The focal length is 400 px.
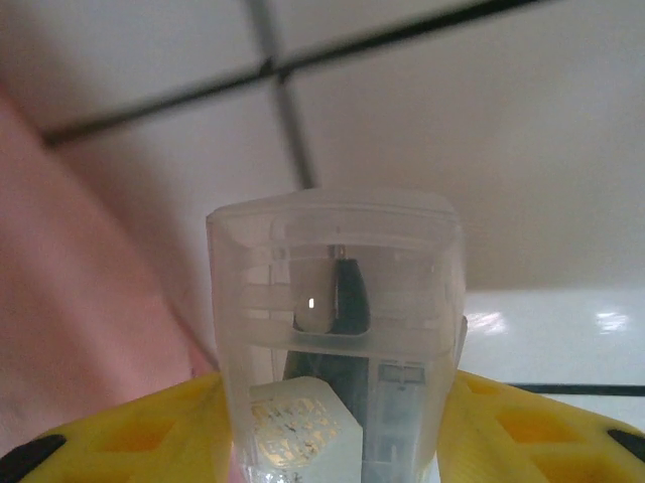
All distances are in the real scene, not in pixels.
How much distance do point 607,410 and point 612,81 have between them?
0.290 feet

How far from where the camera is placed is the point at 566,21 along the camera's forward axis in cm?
7.7

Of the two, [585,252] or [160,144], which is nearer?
[585,252]

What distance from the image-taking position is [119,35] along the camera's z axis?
104mm

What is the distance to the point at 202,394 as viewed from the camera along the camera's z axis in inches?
3.09

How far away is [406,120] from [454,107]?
0.011m

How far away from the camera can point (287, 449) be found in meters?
0.080

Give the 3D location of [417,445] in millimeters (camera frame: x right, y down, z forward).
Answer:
(19, 40, 80)

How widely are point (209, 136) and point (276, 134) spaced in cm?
2.0

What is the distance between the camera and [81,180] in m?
0.131

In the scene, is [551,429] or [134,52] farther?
[134,52]

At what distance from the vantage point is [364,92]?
0.093m

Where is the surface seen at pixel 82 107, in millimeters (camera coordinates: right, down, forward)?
(-72, -41, 118)

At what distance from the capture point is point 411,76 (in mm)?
89

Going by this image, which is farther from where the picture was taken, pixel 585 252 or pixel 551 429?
pixel 585 252

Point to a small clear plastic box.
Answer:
[338,303]

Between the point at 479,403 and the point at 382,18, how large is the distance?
8.1 cm

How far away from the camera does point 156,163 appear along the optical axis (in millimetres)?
119
